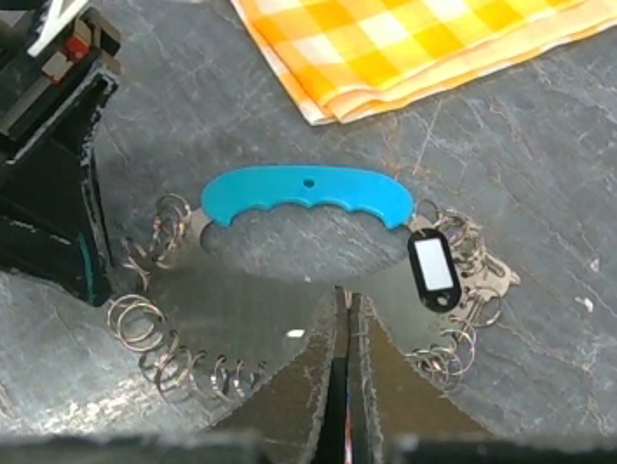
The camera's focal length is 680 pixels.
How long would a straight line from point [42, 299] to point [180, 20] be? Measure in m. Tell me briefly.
Just about 0.195 m.

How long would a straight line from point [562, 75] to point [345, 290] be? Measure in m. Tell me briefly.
Just about 0.216 m.

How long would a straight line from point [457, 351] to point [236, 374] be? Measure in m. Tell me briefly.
Just about 0.113 m.

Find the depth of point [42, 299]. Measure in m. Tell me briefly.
0.345 m, roughly.

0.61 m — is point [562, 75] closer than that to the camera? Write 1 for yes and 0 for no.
1

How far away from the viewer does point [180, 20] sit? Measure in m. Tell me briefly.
Roughly 0.433 m.

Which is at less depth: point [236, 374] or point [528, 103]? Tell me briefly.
Point [236, 374] is closer.

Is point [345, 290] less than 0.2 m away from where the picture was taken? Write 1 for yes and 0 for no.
0

